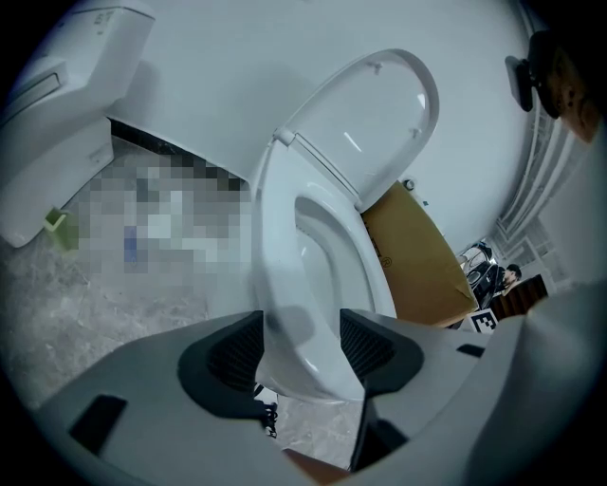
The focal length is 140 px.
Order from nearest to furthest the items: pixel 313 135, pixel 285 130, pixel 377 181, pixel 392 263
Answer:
1. pixel 285 130
2. pixel 313 135
3. pixel 392 263
4. pixel 377 181

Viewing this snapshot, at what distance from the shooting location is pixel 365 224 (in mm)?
511

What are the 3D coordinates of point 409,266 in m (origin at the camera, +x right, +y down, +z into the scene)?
(0.313, 0.069, 0.362)

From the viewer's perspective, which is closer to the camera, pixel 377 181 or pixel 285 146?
pixel 285 146

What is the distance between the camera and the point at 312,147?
367mm

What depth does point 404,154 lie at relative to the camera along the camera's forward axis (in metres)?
0.397

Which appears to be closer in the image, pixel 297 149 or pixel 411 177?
pixel 297 149

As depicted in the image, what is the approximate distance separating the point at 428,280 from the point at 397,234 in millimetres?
169

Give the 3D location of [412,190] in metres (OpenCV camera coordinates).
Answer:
(0.427, -0.205, 0.462)

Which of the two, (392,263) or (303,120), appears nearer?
(303,120)

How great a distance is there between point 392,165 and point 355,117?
0.215 m

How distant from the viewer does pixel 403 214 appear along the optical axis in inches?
16.48

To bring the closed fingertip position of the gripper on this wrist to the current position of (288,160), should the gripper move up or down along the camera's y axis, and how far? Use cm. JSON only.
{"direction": "up", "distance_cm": 22.8}

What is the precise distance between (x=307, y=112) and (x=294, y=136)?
75mm

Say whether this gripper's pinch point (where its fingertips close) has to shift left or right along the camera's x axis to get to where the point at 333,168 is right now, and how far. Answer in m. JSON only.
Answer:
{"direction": "right", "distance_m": 0.089}

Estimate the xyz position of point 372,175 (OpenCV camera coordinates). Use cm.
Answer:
(24.9, -24.3, 45.7)

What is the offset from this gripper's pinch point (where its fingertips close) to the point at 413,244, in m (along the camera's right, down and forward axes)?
(0.328, -0.048, 0.260)

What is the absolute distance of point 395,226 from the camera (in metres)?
0.428

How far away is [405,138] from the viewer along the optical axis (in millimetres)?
367

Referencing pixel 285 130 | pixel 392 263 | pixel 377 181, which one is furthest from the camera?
pixel 377 181

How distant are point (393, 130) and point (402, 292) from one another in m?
0.512

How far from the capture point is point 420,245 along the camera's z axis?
35.5 cm

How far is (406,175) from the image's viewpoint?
46.3 cm

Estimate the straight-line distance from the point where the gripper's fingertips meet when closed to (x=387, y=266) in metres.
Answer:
0.396

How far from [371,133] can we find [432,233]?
35.7cm

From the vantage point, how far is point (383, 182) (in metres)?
0.451

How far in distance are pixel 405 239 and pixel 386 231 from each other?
0.071 metres
